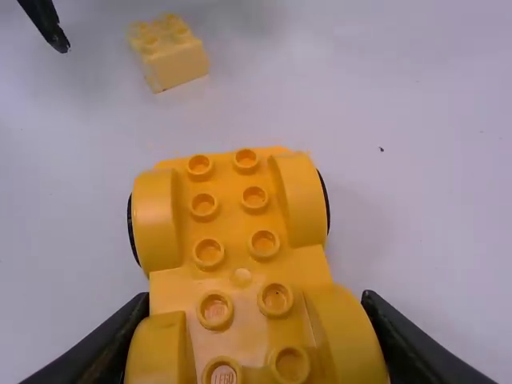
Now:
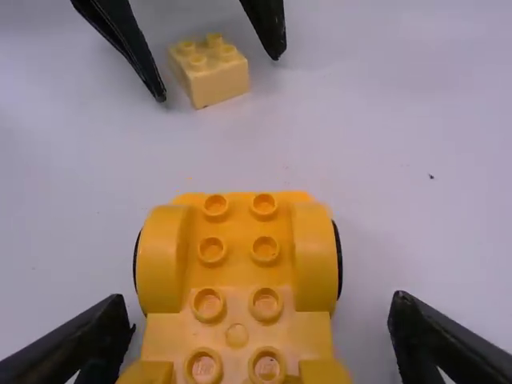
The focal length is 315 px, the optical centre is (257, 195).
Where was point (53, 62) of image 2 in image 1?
[11, 50]
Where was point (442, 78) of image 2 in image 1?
[402, 50]
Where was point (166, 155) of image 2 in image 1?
[125, 139]
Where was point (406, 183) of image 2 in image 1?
[360, 156]
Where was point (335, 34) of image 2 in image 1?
[298, 11]
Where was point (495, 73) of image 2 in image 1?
[455, 43]
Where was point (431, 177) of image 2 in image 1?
[385, 148]
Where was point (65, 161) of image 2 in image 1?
[23, 150]
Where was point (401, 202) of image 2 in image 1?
[354, 175]
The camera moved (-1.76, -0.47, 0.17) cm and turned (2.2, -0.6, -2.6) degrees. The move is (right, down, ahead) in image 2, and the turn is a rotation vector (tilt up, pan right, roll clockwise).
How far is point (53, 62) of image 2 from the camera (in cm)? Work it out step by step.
Match in image 1: (11, 50)
Lens distortion: small
Corrected for the turn = (11, 50) rotated by (-2.2, 0.6, 2.6) degrees = (27, 55)
Shift in x = 27 − 53 = -26 px
Pixels from centre = 27 − 257 = -230 px
Depth = (focal length × move right − pixels from centre × move ahead) / shift = (315 × (-1.76) − (-230) × 0.17) / (-26) = (-554.4 − (-39.1)) / (-26) = -515.3 / (-26) = 19.8 cm
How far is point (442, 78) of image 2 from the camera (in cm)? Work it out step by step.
Match in image 1: (402, 50)
Lens distortion: small
Corrected for the turn = (402, 50) rotated by (-2.2, 0.6, 2.6) degrees = (410, 70)
Shift in x = 410 − 442 = -32 px
Pixels from centre = 410 − 257 = 153 px
Depth = (focal length × move right − pixels from centre × move ahead) / shift = (315 × (-1.76) − 153 × 0.17) / (-32) = (-554.4 − 26.01) / (-32) = -580.41 / (-32) = 18.1 cm
